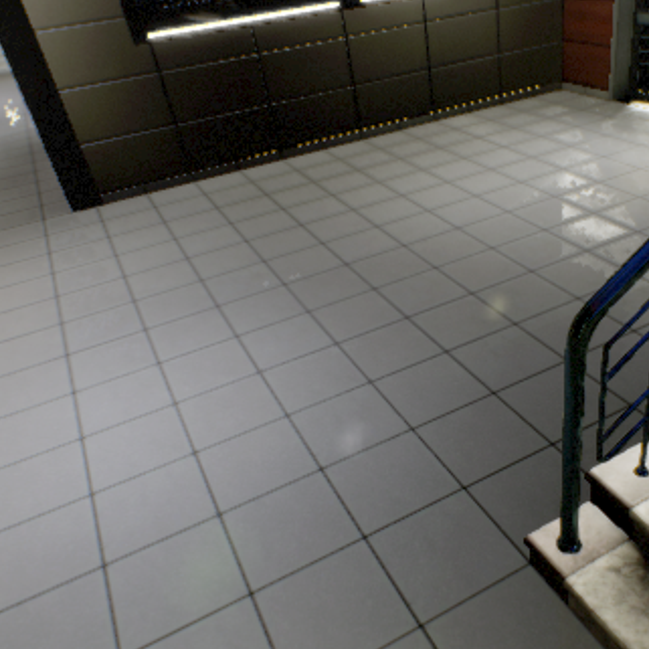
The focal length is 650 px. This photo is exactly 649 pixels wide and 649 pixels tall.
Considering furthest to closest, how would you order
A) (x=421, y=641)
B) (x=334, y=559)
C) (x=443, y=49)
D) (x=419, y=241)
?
(x=443, y=49), (x=419, y=241), (x=334, y=559), (x=421, y=641)

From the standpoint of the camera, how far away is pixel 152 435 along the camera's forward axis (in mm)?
3643

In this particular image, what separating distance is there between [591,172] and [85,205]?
5030 mm

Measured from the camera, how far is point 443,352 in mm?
3777

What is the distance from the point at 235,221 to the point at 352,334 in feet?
8.19

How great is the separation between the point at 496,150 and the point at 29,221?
480 cm

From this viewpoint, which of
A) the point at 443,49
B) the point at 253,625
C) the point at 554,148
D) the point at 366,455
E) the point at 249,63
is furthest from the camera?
the point at 443,49

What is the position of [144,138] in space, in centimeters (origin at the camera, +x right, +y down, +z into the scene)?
(-174, -186, 711)

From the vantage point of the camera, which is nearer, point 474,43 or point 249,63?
point 249,63

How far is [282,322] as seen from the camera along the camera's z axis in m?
4.44

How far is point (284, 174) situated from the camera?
7189mm

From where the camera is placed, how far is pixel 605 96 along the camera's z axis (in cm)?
780

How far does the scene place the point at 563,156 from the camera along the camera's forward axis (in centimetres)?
632

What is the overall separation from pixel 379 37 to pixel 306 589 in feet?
21.5

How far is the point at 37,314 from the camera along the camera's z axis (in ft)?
17.1

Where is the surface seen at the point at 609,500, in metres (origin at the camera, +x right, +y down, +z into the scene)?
(1.07, 0.66, 2.25)

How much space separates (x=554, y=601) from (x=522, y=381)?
138cm

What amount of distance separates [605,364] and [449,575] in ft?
3.63

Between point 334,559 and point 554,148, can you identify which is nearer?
point 334,559

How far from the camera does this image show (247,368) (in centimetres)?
403

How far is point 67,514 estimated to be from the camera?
10.6 ft

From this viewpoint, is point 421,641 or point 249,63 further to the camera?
point 249,63

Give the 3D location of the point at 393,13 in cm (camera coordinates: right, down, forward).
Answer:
(83, -345, 741)
